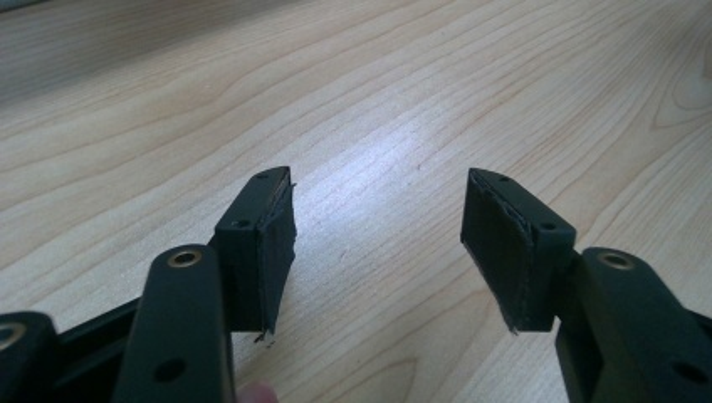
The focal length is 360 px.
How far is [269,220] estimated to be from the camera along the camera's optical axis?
0.269 feet

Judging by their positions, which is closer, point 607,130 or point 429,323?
point 429,323

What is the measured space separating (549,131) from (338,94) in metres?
0.103

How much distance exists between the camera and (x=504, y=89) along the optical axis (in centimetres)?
18.0

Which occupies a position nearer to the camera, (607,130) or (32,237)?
(32,237)

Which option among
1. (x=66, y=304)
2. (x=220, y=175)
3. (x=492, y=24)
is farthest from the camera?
(x=492, y=24)

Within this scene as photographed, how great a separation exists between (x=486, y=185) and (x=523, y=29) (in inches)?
6.16

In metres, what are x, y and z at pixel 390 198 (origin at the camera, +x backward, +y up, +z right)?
(-0.142, 0.001, 0.014)

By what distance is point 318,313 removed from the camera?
4.68 inches

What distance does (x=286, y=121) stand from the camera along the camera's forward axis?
0.147 meters

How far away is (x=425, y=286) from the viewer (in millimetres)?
130

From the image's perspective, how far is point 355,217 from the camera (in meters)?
0.135

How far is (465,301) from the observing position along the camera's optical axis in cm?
13.0

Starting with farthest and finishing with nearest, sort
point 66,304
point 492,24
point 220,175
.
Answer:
1. point 492,24
2. point 220,175
3. point 66,304

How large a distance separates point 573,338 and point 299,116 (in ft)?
0.392

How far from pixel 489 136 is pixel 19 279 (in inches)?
7.02

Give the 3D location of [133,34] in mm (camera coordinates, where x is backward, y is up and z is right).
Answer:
(-150, 69, -92)

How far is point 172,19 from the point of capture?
15.7 cm

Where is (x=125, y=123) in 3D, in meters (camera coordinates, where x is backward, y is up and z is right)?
(-0.133, 0.028, -0.084)

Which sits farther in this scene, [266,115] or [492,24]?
[492,24]

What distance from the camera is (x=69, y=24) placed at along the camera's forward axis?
0.145m

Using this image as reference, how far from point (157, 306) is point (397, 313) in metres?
0.082

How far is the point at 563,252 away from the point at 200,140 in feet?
0.403
